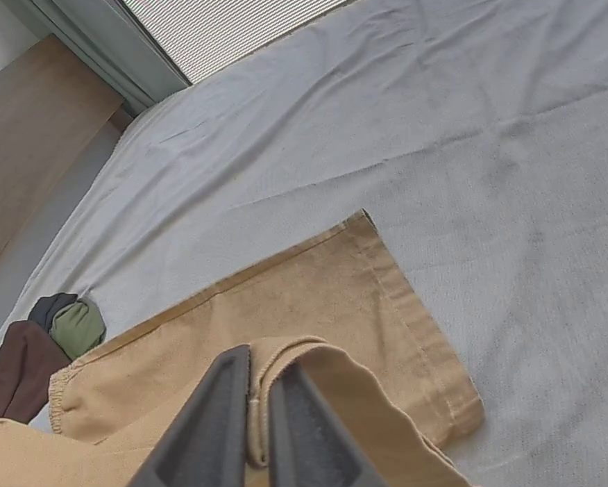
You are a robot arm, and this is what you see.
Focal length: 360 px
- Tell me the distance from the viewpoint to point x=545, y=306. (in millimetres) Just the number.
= 249
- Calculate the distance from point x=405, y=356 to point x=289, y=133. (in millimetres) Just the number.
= 410
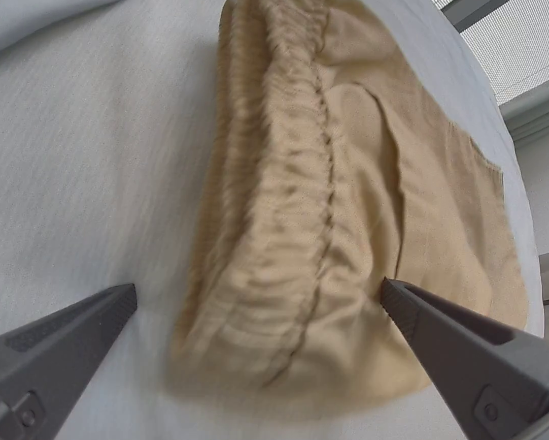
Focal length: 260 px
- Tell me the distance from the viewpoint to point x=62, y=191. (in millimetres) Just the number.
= 70
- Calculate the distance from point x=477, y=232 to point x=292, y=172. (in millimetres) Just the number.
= 286
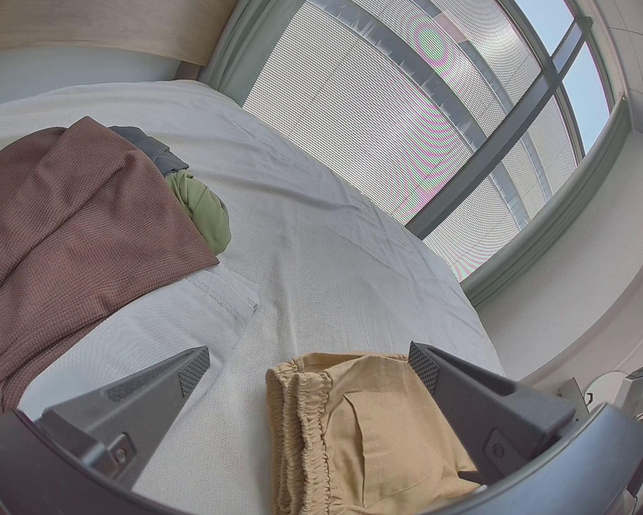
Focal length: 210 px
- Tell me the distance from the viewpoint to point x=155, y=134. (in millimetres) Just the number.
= 299
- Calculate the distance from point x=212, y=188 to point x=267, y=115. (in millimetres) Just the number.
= 907
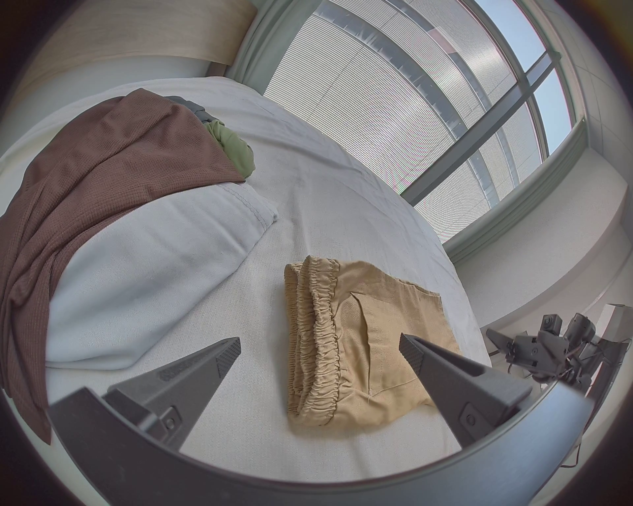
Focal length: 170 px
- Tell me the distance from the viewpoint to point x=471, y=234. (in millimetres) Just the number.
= 1331
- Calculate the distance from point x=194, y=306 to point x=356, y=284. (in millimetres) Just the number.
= 185
